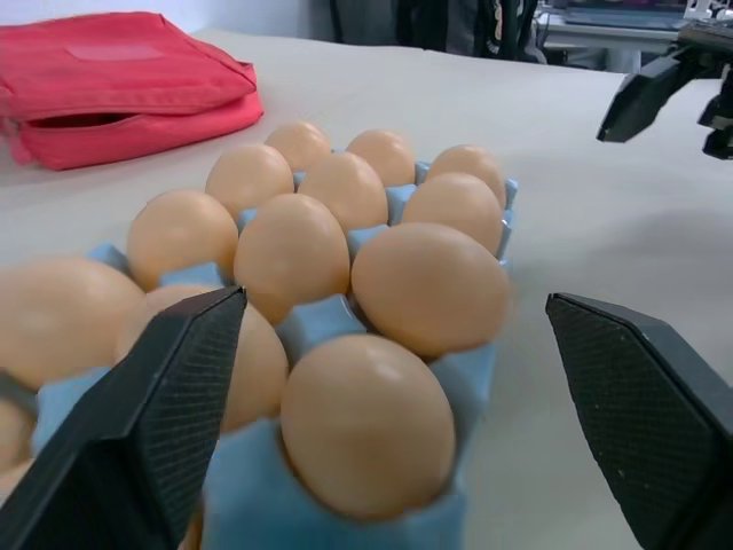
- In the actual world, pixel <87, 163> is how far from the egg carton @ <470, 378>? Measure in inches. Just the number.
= 12.0
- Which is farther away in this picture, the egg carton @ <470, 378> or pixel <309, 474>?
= egg carton @ <470, 378>
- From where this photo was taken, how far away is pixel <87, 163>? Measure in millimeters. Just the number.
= 306
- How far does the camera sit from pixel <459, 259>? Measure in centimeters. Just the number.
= 13.2
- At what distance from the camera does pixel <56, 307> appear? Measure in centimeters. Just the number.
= 11.5
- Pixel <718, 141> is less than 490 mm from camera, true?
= Yes
